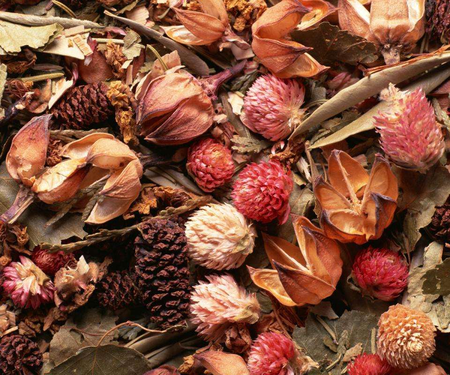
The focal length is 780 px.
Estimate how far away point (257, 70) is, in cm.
23.2
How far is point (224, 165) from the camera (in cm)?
22.4
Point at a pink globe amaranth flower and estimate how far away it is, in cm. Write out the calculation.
Location: (409, 129)
Opposite edges: (391, 83), (425, 170)
Size in the image = sqrt((425 - 391)^2 + (170 - 83)^2) = 93 px
Physical size: about 2.4 cm
Distance = focal length * physical size / size in the image = 780 * 2.4 / 93 = 20.1 cm
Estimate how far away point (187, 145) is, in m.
0.23
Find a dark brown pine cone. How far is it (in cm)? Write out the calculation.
Location: (162, 271)
Opposite edges: (157, 219), (168, 326)
Size in the image = sqrt((168 - 157)^2 + (326 - 219)^2) = 108 px
Physical size: about 3.0 cm
Distance = focal length * physical size / size in the image = 780 * 3.0 / 108 = 21.7 cm
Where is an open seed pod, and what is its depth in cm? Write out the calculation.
Location: (300, 266)
Opposite edges: (266, 290), (335, 241)
Size in the image = sqrt((335 - 266)^2 + (290 - 241)^2) = 85 px
Physical size: about 2.3 cm
Distance = focal length * physical size / size in the image = 780 * 2.3 / 85 = 21.1 cm
